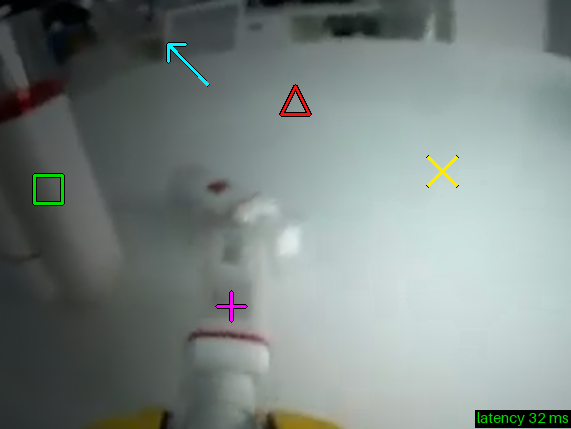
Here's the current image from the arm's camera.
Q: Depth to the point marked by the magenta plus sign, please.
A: 13.7 cm
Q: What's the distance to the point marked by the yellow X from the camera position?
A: 29.8 cm
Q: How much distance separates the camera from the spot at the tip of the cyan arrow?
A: 157.1 cm
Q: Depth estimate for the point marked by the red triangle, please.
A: 49.1 cm
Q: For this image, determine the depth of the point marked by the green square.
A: 16.6 cm
